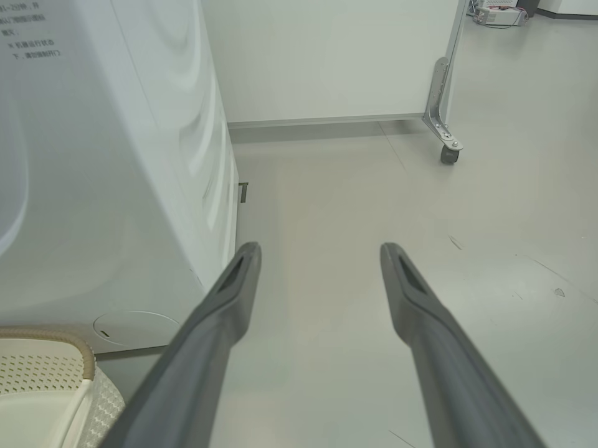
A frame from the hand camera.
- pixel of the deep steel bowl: No deep steel bowl in this image
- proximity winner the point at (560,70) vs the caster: caster
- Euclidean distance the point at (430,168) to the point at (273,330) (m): 0.57
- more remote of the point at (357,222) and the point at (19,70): point at (357,222)
